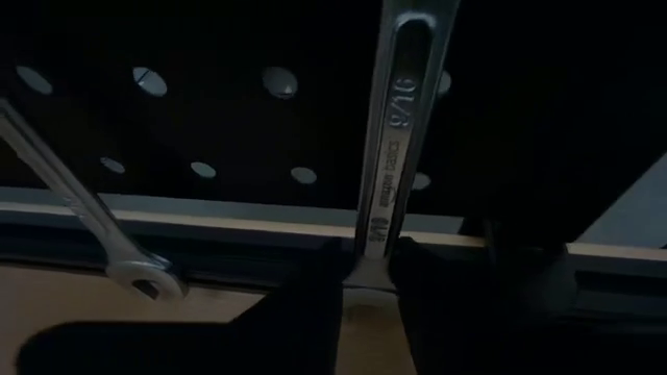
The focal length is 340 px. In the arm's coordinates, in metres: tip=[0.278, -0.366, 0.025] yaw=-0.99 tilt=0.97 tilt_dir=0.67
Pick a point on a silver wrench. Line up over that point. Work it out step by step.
Silver wrench: at (391, 146)
Where the gripper would land: (368, 246)
Gap right in the image ≈ 0.007 m
Gap up in the image ≈ -0.001 m
Image right, in the arm's axes = (cos(yaw), sin(yaw)) = (cos(-0.99), sin(-0.99)) = (0.549, -0.836)
Image up, in the arm's axes = (-sin(yaw), cos(yaw)) = (0.836, 0.549)
Move = gap right × image right + gap up × image up = 0.007 × (0.549, -0.836) + (-0.001) × (0.836, 0.549) = (0.003, -0.006) m
Target = tip + move = (0.278, -0.366) + (0.003, -0.006) = (0.281, -0.372) m
Distance to move = √(0.003² + (-0.006)²) = 0.007 m
Lined up to begin with (within 0.02 m)? 0.007 < 0.02, so yes
